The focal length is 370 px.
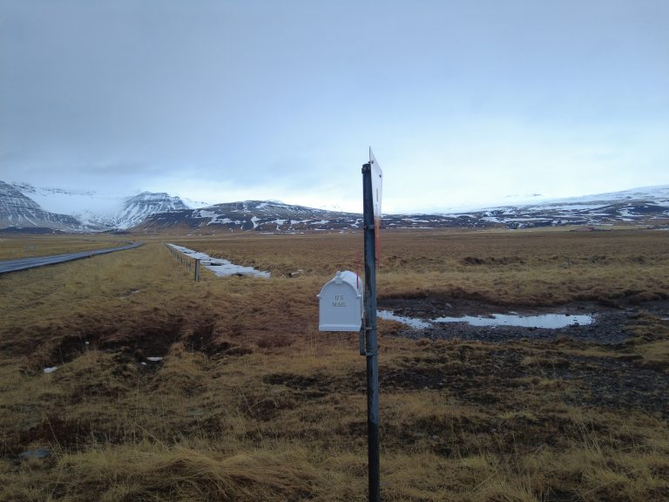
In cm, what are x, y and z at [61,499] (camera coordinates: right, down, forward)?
(-237, 216, 321)

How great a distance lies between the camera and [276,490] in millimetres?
3404

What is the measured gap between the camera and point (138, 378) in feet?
22.6

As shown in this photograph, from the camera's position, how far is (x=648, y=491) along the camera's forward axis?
3.23m

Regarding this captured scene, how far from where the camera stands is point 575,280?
17.7 metres

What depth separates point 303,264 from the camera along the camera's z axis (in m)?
28.0

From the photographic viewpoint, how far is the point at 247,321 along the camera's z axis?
36.7ft

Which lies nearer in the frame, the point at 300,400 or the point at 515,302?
the point at 300,400

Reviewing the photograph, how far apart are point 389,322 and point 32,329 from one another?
31.9ft

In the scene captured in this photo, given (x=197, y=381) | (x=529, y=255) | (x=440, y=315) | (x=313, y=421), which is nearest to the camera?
(x=313, y=421)

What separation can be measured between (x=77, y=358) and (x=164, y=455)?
18.0 ft

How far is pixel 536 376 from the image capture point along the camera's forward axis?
21.5 ft

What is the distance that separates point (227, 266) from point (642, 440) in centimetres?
2905

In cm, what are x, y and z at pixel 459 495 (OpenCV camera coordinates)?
(111, 216, 327)

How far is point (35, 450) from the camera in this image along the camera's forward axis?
13.8 feet

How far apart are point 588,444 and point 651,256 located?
32.0m

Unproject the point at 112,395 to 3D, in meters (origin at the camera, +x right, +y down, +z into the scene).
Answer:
(-3.66, 2.38, 6.09)

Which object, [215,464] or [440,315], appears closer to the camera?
[215,464]

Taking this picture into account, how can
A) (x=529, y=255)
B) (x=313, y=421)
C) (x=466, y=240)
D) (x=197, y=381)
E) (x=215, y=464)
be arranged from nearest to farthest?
(x=215, y=464) → (x=313, y=421) → (x=197, y=381) → (x=529, y=255) → (x=466, y=240)

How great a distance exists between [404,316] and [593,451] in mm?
8517

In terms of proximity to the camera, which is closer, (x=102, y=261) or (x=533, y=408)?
(x=533, y=408)

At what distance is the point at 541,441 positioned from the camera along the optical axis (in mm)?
4258

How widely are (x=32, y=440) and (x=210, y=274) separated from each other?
18.5 metres
